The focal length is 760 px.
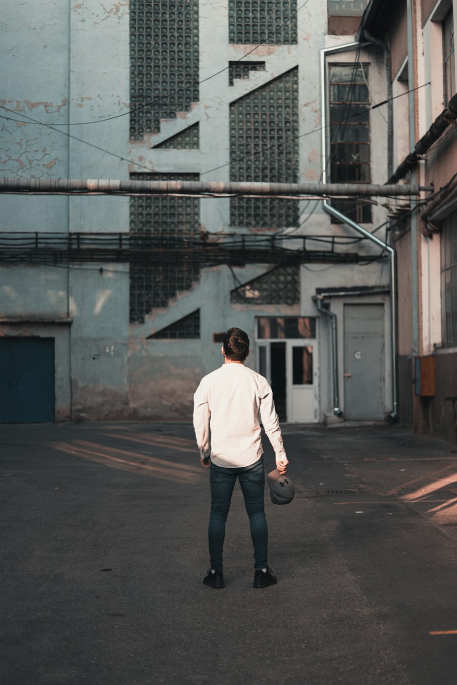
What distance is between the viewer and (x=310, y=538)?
23.0 ft

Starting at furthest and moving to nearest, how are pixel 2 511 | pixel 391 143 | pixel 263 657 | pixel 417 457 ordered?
1. pixel 391 143
2. pixel 417 457
3. pixel 2 511
4. pixel 263 657

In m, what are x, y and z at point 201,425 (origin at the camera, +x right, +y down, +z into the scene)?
(-0.20, 0.61, 5.63)

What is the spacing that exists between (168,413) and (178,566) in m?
15.9

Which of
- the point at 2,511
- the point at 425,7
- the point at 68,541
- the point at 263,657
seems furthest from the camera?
the point at 425,7

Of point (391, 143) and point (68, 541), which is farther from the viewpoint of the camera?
point (391, 143)

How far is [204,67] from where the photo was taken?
22.0 metres

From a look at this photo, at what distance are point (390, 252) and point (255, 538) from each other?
1556cm

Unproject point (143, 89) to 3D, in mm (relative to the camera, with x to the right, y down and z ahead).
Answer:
(-2442, -7286, 22016)

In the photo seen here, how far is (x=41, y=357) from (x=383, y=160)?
37.3 ft

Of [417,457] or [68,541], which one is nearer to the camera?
[68,541]

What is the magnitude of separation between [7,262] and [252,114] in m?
8.21

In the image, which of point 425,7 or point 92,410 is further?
point 92,410

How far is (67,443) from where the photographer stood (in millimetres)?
15609

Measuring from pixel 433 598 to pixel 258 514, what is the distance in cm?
130

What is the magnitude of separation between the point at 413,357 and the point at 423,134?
4837 millimetres

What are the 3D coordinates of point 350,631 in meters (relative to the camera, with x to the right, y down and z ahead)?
(0.71, 1.69, 4.46)

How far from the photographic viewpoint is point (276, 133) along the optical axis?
2219 cm

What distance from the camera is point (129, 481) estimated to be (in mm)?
10703

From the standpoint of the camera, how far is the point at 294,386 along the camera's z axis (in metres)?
22.1

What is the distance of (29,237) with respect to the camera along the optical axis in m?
21.7

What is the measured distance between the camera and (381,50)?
856 inches

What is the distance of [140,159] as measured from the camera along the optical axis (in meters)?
21.9
